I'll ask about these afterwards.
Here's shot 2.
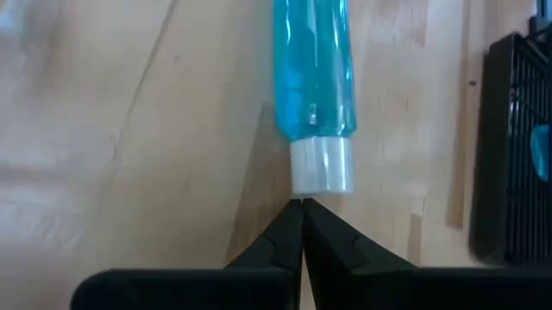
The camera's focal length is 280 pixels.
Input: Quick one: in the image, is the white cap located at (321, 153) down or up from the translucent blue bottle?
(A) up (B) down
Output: B
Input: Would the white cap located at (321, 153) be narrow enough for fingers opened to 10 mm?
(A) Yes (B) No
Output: B
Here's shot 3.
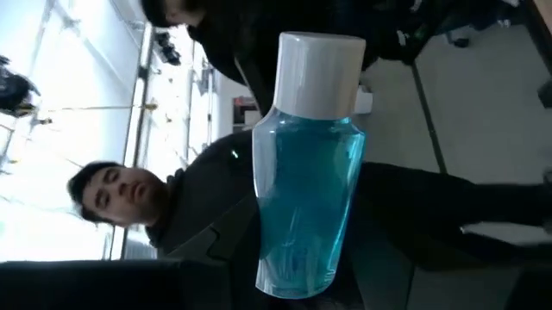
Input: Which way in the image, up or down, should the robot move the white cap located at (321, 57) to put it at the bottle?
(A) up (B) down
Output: B
